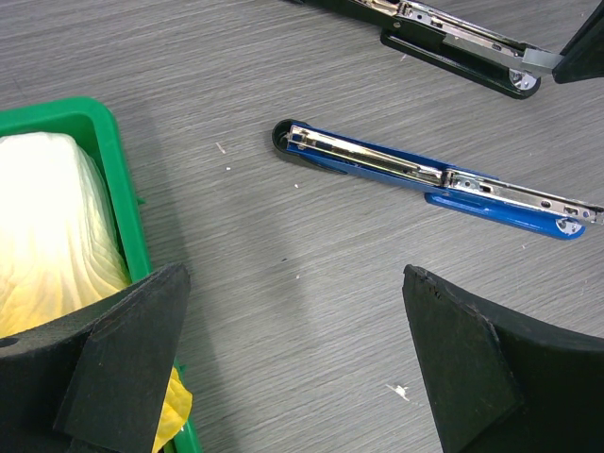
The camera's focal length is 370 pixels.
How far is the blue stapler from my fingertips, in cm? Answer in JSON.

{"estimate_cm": 19.2}

